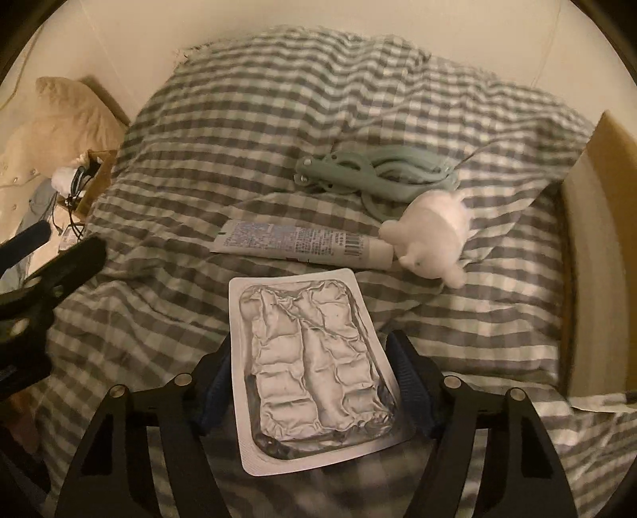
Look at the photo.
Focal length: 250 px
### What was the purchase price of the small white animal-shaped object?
The photo does not reveal its price.

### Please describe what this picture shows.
A black two-fingered gripper is positioned around a white tray with a crinkled, silvery interior, while a tube, a small white animal-shaped figure and a coiled grey-green cord lie nearby on checkered fabric.

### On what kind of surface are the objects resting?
They are resting on a rumpled fabric with a dark and light checkered pattern.

### is the spot at pixel <409, 142> behind the spot at pixel <303, 271> depth-wise
yes

